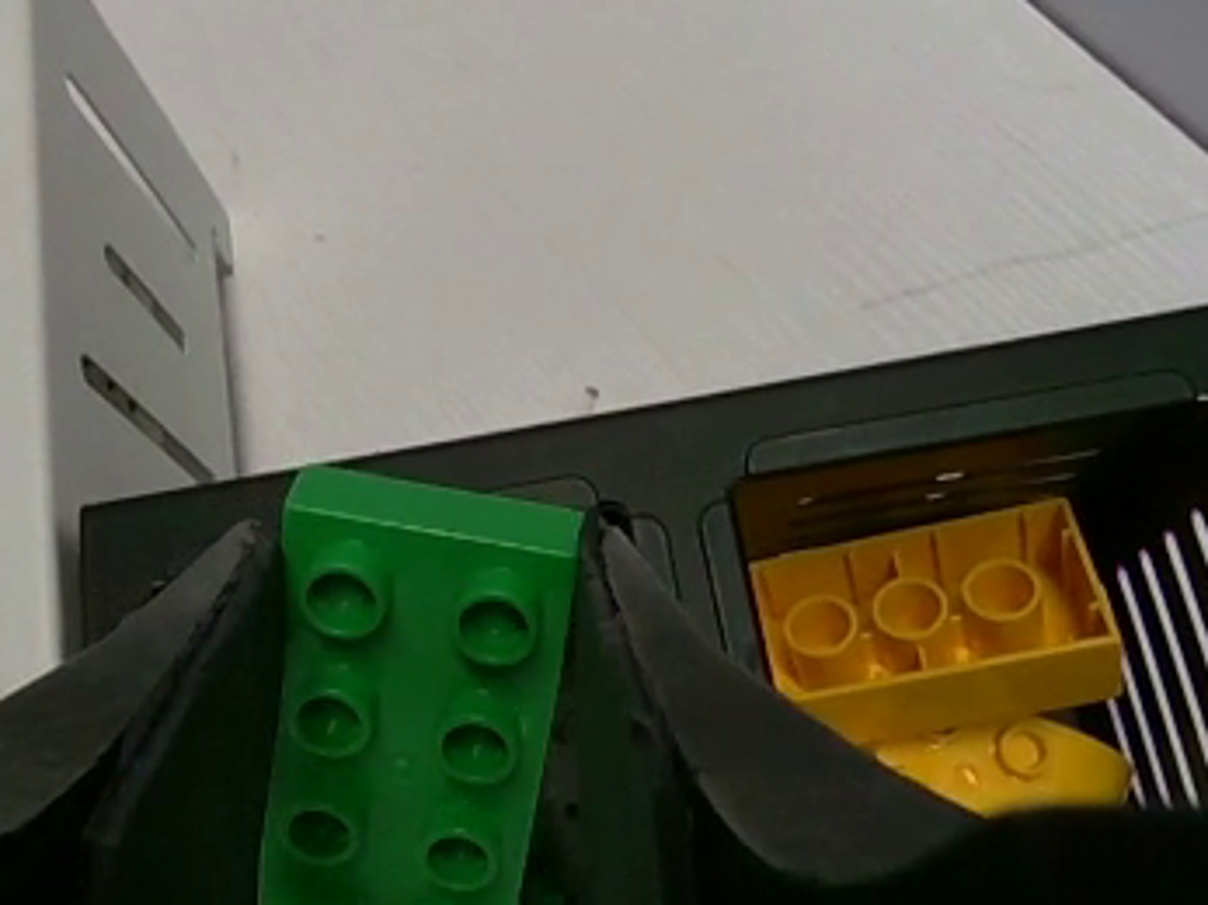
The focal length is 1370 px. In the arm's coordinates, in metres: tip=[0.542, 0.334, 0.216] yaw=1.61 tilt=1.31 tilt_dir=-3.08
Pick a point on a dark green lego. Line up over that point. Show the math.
Dark green lego: pixel (419, 718)
Spot straight below the gripper: (430, 558)
Error right in the image ≈ -0.001 m
Error up in the image ≈ -0.017 m
Image right, in the arm's axes = (cos(yaw), sin(yaw)) = (cos(1.61), sin(1.61)) = (-0.039, 0.999)
Image up, in the arm's axes = (-sin(yaw), cos(yaw)) = (-0.999, -0.039)
Move = error right × image right + error up × image up = -0.001 × (-0.039, 0.999) + (-0.017) × (-0.999, -0.039) = (0.017, 0.000) m
Goal = tip + move = (0.542, 0.334) + (0.017, 0.000) = (0.559, 0.334) m
Length of the move = √(0.017² + 0.000²) = 0.017 m
Lined up to begin with (within 0.02 m)? 0.017 < 0.02, so yes
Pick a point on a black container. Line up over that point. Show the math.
Black container: pixel (941, 422)
Spot straight below the gripper: (430, 558)
Error right in the image ≈ 0.070 m
Error up in the image ≈ 0.036 m
Image right, in the arm's axes = (cos(yaw), sin(yaw)) = (cos(1.61), sin(1.61)) = (-0.039, 0.999)
Image up, in the arm's axes = (-sin(yaw), cos(yaw)) = (-0.999, -0.039)
Move = error right × image right + error up × image up = 0.070 × (-0.039, 0.999) + 0.036 × (-0.999, -0.039) = (-0.039, 0.069) m
Goal = tip + move = (0.542, 0.334) + (-0.039, 0.069) = (0.503, 0.403) m
Length of the move = √((-0.039)² + 0.069²) = 0.079 m
Lined up to begin with (within 0.02 m)? 0.079 ≥ 0.02, so no
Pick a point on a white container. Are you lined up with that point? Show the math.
White container: pixel (140, 248)
Spot straight below the gripper: (430, 558)
Error right in the image ≈ -0.080 m
Error up in the image ≈ 0.105 m
Image right, in the arm's axes = (cos(yaw), sin(yaw)) = (cos(1.61), sin(1.61)) = (-0.039, 0.999)
Image up, in the arm's axes = (-sin(yaw), cos(yaw)) = (-0.999, -0.039)
Move = error right × image right + error up × image up = -0.080 × (-0.039, 0.999) + 0.105 × (-0.999, -0.039) = (-0.102, -0.084) m
Goal = tip + move = (0.542, 0.334) + (-0.102, -0.084) = (0.440, 0.250) m
Length of the move = √((-0.102)² + (-0.084)²) = 0.132 m
Lined up (within 0.02 m)? 0.132 ≥ 0.02, so no
